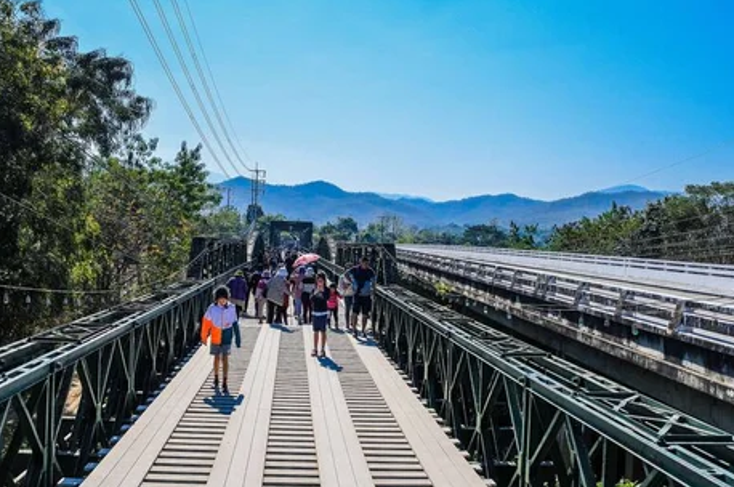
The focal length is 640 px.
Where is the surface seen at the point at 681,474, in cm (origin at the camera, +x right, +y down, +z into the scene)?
(157, 116, 328)

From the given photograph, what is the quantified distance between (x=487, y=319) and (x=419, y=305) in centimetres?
1580

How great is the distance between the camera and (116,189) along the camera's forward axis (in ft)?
122

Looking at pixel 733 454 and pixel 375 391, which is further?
pixel 375 391

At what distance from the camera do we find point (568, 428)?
4632 millimetres

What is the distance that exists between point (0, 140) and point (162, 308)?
1164 centimetres

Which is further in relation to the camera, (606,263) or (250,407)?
(606,263)

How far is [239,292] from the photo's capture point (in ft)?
46.6

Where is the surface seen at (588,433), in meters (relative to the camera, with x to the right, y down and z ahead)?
(4.17, 3.58, 12.27)

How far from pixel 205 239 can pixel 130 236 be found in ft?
64.7

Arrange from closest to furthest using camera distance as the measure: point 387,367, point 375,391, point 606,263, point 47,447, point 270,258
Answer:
point 47,447 → point 375,391 → point 387,367 → point 606,263 → point 270,258

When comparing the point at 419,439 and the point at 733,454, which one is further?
the point at 419,439

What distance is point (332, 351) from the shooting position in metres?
12.4

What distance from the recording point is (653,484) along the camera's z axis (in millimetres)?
3572

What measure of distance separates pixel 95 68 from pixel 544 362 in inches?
1588

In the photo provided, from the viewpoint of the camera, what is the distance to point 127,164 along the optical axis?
1861 inches

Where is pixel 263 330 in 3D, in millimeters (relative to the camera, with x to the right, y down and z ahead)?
(-2436, 2052, 14854)

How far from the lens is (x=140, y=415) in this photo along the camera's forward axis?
750cm

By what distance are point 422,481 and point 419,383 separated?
4.33m

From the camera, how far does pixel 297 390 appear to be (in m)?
9.16

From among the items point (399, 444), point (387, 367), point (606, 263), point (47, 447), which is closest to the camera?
point (47, 447)

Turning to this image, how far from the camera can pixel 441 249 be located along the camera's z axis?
66.9m

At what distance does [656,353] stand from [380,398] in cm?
716
